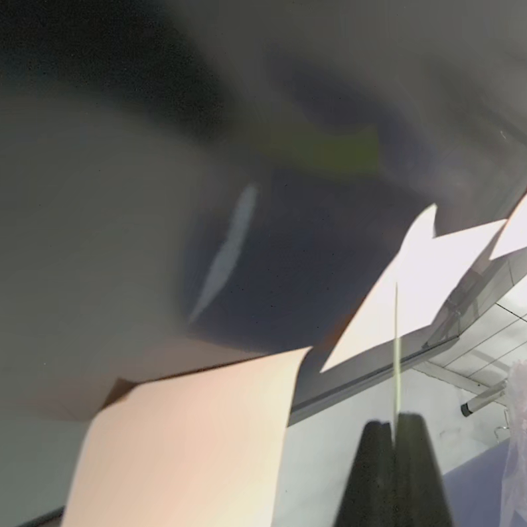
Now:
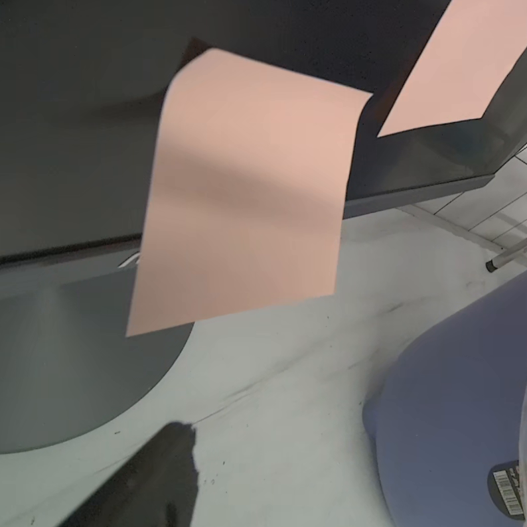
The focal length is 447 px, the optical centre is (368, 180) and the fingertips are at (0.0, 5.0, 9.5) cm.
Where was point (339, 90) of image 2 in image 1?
[273, 359]
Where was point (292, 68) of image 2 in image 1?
[221, 364]
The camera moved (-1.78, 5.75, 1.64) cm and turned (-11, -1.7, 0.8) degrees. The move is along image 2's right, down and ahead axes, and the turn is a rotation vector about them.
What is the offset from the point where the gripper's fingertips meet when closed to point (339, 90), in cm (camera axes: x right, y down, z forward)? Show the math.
Match in image 1: (273, 359)
Lens distortion: small, but non-square pixels can throw off triangulation
Depth by eye ≈ 15.3 cm
Right of the camera ≈ -1.0 cm
Down from the camera ≈ -2.9 cm
Offset = (right, down, depth) − fingertips = (-1.0, -2.9, 15.3) − (0.0, 5.0, 9.5) = (-1.0, -7.9, 5.8) cm
Is that point where the fingertips would close? no
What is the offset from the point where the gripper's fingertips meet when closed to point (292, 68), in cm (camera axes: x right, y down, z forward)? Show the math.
Match in image 1: (221, 364)
Lens distortion: small, but non-square pixels can throw off triangulation
Depth by eye ≈ 13.1 cm
Right of the camera ≈ -2.2 cm
Down from the camera ≈ -3.1 cm
Offset = (right, down, depth) − fingertips = (-2.2, -3.1, 13.1) − (0.0, 5.0, 9.5) = (-2.2, -8.1, 3.6) cm
Is that point where the fingertips would close? no
